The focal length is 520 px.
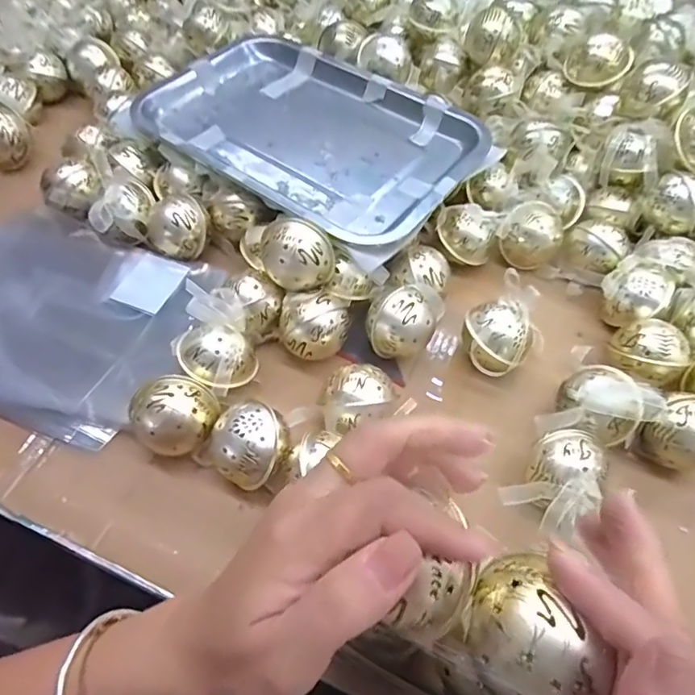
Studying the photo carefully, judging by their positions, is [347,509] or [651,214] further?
[651,214]

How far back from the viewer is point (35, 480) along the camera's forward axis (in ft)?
1.198

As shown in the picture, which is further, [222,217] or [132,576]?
[222,217]

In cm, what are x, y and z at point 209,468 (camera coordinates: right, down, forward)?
(-9.9, 8.7, 37.4)

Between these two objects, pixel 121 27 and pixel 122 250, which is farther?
pixel 121 27

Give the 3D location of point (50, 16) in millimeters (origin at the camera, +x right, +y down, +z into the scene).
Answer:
(-366, -407, 640)

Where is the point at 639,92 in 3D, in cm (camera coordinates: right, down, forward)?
(26.3, -22.9, 46.7)

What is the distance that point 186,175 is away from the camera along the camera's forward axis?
48.1 cm

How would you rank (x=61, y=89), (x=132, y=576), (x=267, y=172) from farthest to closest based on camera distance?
(x=61, y=89) > (x=267, y=172) > (x=132, y=576)

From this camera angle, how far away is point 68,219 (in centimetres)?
52.0

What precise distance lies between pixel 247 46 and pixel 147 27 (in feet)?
0.566

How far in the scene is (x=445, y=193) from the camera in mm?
443

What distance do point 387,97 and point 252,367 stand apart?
327 mm

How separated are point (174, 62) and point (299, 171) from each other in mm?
265

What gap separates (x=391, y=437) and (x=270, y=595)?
0.071 metres

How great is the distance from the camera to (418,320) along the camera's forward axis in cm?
39.5

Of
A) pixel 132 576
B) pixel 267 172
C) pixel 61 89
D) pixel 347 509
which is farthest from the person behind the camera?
pixel 61 89

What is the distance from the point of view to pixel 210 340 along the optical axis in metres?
0.374

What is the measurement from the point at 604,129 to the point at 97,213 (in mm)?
481

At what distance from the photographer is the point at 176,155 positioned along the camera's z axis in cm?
48.0

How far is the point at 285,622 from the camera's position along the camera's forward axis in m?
0.170

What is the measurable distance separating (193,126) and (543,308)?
381 millimetres

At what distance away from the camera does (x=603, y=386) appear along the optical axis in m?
0.367
